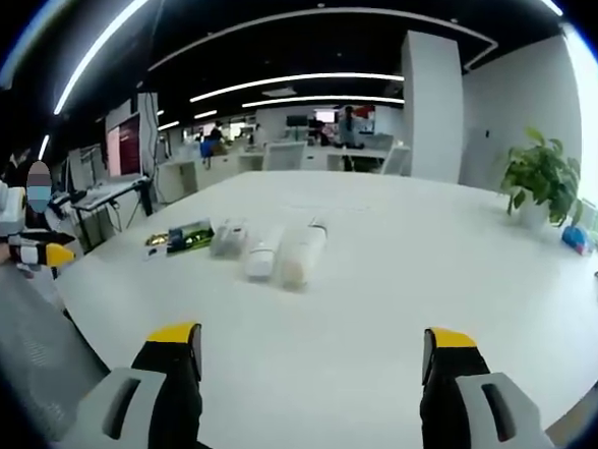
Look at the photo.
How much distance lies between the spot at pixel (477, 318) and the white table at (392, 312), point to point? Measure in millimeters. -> Close to 131 mm.
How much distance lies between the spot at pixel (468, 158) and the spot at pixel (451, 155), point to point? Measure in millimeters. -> Close to 920 mm.
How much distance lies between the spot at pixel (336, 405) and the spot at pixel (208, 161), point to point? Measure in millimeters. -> Close to 3142 mm.
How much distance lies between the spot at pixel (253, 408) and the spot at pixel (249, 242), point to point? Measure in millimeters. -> Close to 320 mm.
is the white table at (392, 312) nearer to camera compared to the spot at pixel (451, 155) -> yes
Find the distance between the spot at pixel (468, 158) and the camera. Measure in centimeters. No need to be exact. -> Estimated at 265 cm.
